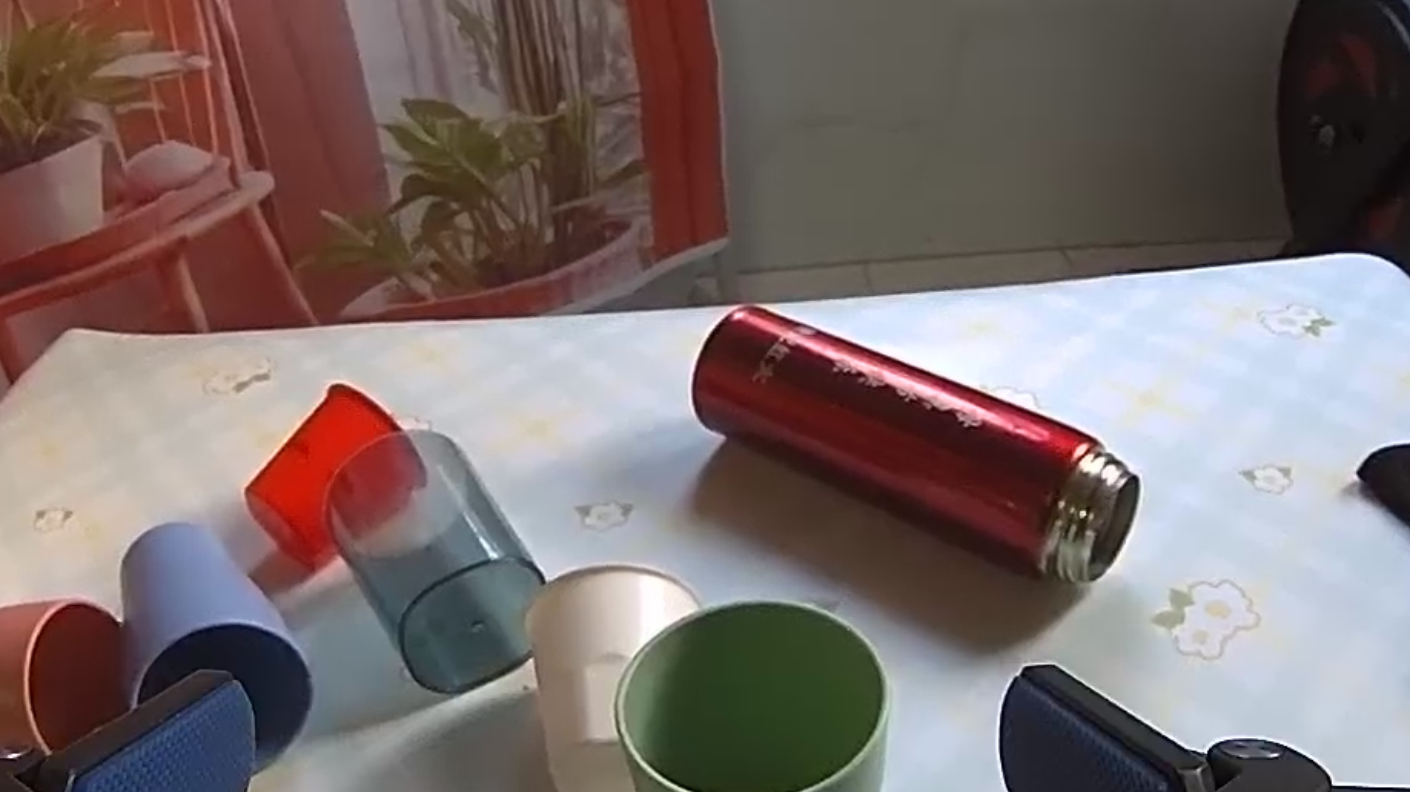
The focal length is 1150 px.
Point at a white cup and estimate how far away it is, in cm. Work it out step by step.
Position in the image: (590, 620)
Endpoints: (556, 785), (628, 566)
Size in pixels = sqrt((628 - 556)^2 + (785 - 566)^2) = 231 px
True size: about 7.8 cm
Distance from the camera = focal length * true size / size in pixels = 1150 * 7.8 / 231 = 38.8 cm
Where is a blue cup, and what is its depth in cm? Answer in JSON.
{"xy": [198, 613], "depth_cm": 38.8}
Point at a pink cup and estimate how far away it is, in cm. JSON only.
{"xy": [28, 676], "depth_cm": 37.3}
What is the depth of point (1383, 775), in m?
0.327
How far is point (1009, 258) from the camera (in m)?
1.574
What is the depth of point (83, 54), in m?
0.883
